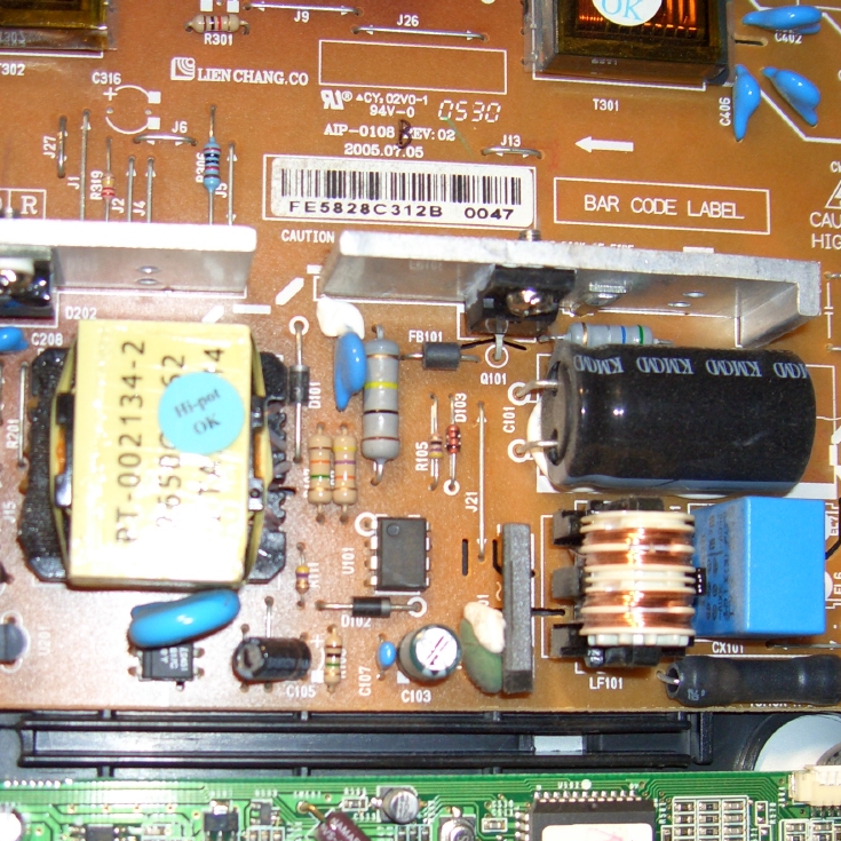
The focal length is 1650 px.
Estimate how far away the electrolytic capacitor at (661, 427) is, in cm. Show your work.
Edges: (541, 415), (815, 424)
Actual span ≈ 3.4 cm
Span in pixels = √((815 - 541)² + (424 - 415)²) = 274 px
Depth = focal length · actual span / span in pixels = 1650 · 3.4 / 274 = 20.5 cm
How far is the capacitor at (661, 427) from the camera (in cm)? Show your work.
Edges: (541, 415), (814, 425)
Actual span ≈ 3.4 cm
Span in pixels = √((814 - 541)² + (425 - 415)²) = 273 px
Depth = focal length · actual span / span in pixels = 1650 · 3.4 / 273 = 20.5 cm
